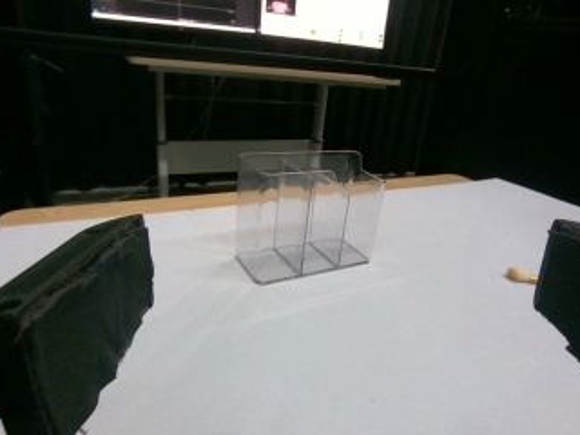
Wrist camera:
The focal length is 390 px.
Tell me which of the spot at (136, 55) and the spot at (432, 42) is more distant from the lens.
a: the spot at (432, 42) b: the spot at (136, 55)

a

What depth would a depth sensor at the camera report for the spot at (499, 343)?
a: 0.14 m b: 0.30 m

b

quick q: the spot at (441, 415) farther from cam than the spot at (426, 78)?
a: Yes b: No

b

the depth at the spot at (171, 67)?
a: 1.21 m b: 0.59 m

a

Work out how far the spot at (432, 42) is from the spot at (426, 78).
a: 0.45 m b: 0.27 m c: 0.76 m d: 1.26 m

d

